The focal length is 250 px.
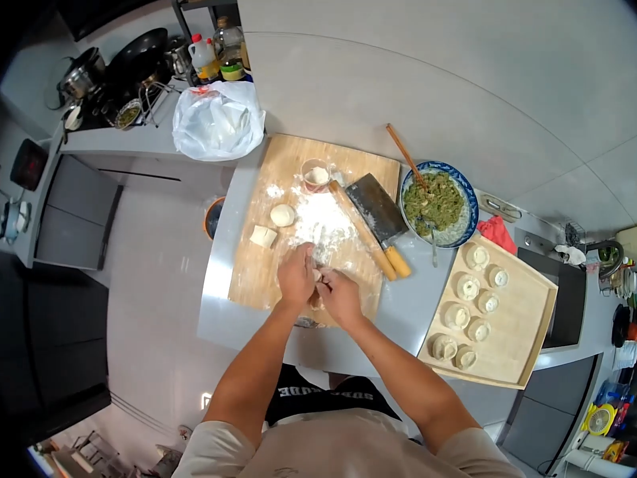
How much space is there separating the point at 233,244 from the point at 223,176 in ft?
2.202

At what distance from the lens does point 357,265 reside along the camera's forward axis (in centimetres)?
57.5

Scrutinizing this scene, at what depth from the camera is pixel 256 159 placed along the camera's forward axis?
2.065ft

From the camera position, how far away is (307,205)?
0.596 meters

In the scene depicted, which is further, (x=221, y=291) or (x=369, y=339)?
(x=221, y=291)

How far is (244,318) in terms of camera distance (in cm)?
58.2

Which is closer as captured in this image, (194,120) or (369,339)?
(369,339)

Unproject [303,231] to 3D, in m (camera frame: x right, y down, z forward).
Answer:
(-0.037, -0.018, 0.586)

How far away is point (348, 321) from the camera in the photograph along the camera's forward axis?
0.457m

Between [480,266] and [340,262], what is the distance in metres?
0.392

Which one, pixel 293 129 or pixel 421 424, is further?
pixel 293 129

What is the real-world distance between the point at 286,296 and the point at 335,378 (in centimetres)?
70.3

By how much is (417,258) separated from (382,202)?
0.565ft

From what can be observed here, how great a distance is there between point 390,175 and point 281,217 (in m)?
0.306

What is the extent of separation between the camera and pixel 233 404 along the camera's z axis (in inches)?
10.75

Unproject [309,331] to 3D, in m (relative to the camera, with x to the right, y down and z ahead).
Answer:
(-0.024, 0.225, 0.570)

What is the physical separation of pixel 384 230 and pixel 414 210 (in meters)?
0.101

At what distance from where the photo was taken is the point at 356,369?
0.579 m

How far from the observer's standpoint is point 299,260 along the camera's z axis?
0.511 meters

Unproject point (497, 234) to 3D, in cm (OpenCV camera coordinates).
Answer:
(54.0, -1.6, 59.8)

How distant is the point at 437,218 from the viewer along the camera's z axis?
60.5 cm
